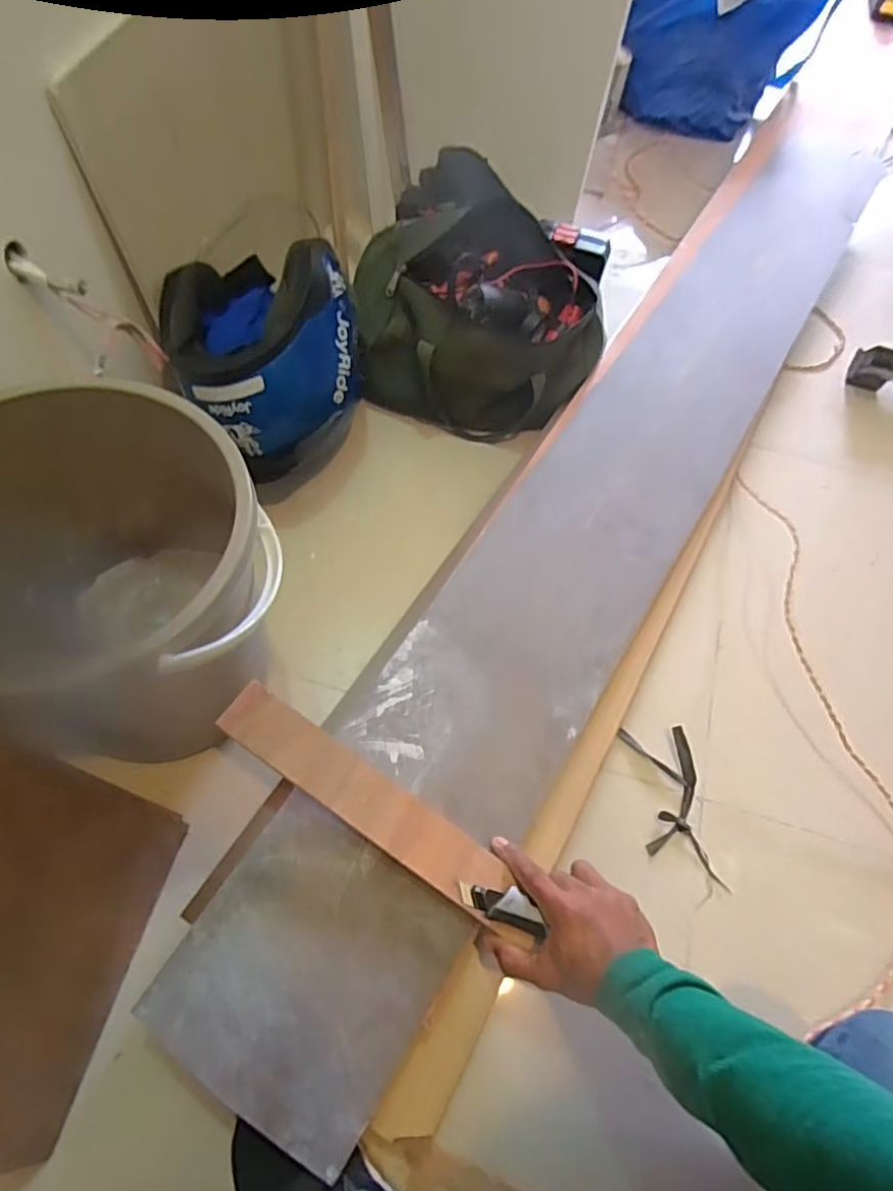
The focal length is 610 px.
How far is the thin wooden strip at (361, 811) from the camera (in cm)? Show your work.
Opposite edges: (232, 703), (539, 928)
Real span ≈ 35.8 cm
Span in the image = √((539 − 232)² + (928 − 703)²) = 381 px
Distance = focal length × real span ÷ span in the image = 610 × 35.8 ÷ 381 = 57.3 cm
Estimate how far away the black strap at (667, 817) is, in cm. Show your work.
Opposite edges: (678, 725), (723, 891)
Real span ≈ 19.9 cm
Span in the image = √((723 − 678)² + (891 − 725)²) = 172 px
Distance = focal length × real span ÷ span in the image = 610 × 19.9 ÷ 172 = 70.6 cm
